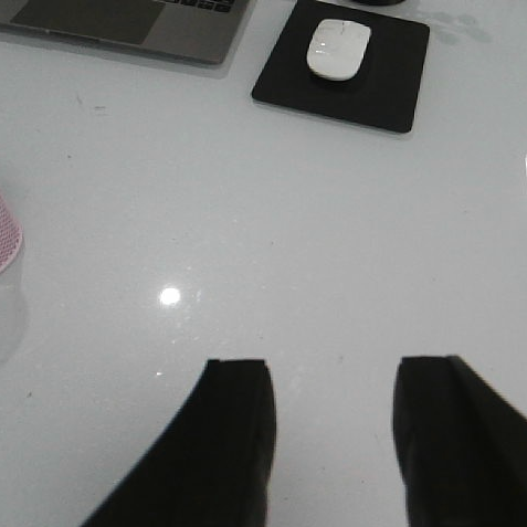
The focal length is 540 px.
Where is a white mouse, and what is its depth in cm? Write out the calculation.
Pixel: (338, 44)
Edge pixels: (311, 41), (363, 58)
Apparent size = sqrt((363 - 311)^2 + (58 - 41)^2) = 55 px
True size ≈ 5.7 cm
Distance from the camera = focal length * true size / apparent size = 540 * 5.7 / 55 = 56.0 cm
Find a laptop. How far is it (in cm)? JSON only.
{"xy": [196, 30], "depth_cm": 58.9}
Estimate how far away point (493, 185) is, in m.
0.507
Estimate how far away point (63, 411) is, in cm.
34.0
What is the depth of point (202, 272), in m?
0.413
